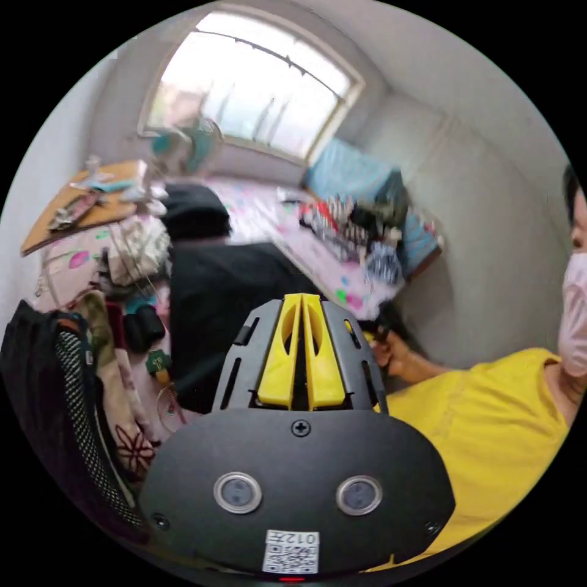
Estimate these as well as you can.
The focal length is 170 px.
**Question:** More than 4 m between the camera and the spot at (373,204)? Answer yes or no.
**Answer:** No

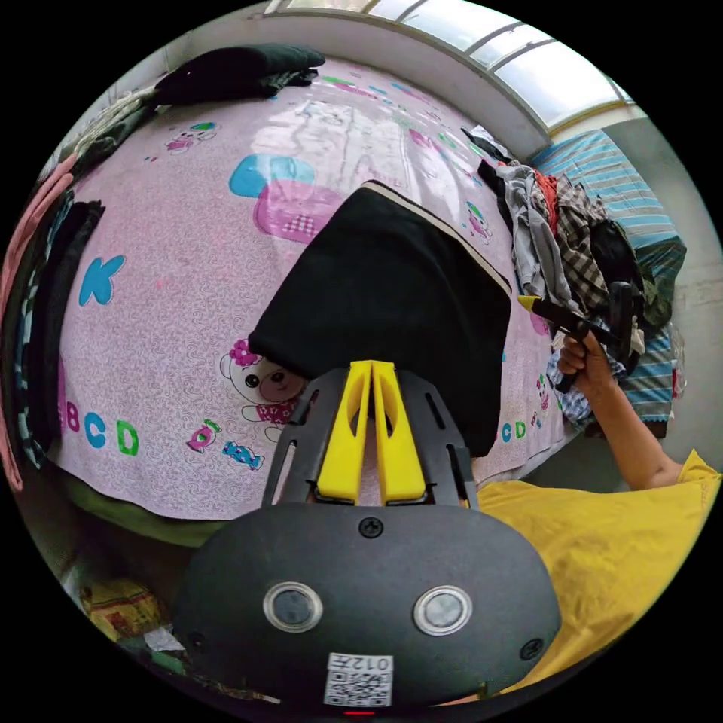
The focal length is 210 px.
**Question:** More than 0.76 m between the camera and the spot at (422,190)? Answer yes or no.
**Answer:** No

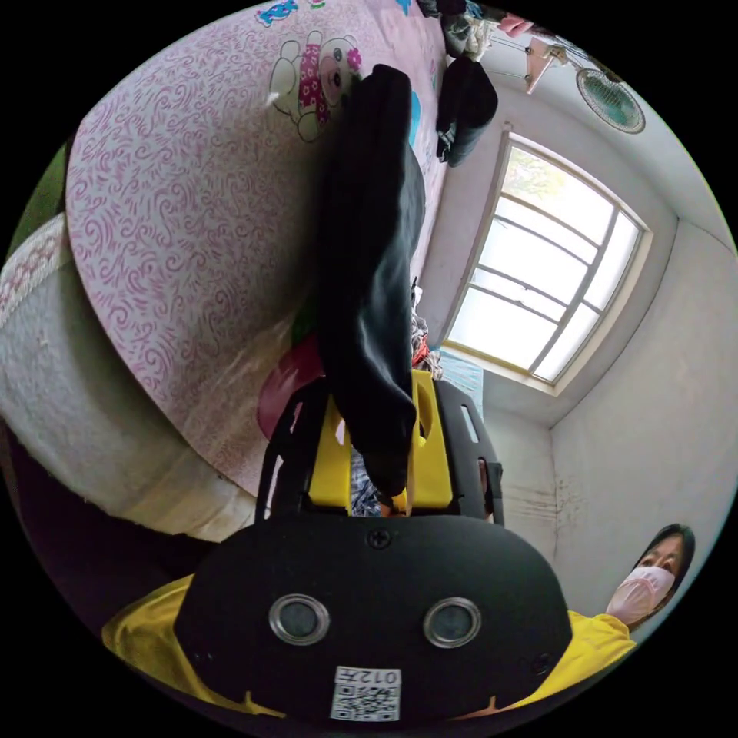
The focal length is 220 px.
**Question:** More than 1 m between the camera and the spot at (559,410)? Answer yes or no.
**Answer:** Yes

